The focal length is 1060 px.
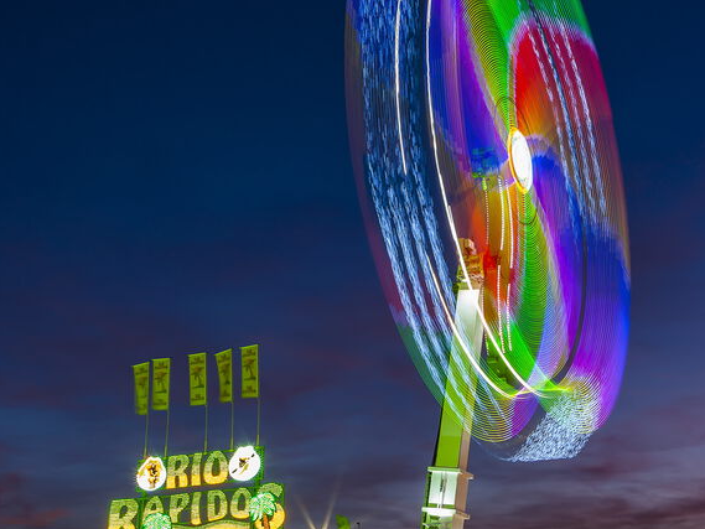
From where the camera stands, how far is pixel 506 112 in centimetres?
3048

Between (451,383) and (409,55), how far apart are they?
959 cm

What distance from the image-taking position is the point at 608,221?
103 ft

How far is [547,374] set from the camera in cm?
2945

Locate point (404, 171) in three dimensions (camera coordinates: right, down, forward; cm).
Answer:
(131, -233, 2642)

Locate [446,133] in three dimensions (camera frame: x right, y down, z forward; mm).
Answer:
(2508, -3492, 27968)

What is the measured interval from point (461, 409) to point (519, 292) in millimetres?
3847

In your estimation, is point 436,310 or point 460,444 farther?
point 460,444

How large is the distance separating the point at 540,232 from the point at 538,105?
12.5 ft

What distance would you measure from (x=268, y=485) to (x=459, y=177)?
3186cm

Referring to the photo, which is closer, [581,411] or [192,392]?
[581,411]

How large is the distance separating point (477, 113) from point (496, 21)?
265 centimetres

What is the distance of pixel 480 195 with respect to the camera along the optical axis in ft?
98.5

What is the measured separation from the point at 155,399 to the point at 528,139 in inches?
1600

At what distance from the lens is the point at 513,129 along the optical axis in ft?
100

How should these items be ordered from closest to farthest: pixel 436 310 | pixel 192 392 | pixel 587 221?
pixel 436 310 → pixel 587 221 → pixel 192 392

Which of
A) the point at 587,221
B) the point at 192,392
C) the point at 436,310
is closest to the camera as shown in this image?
the point at 436,310

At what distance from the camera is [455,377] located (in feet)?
101

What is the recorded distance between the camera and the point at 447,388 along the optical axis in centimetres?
3085

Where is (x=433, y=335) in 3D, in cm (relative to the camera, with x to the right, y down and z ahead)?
(196, 171, 2563)

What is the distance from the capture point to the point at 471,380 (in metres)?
30.8

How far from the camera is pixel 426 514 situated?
3084cm

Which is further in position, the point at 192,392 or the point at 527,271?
the point at 192,392
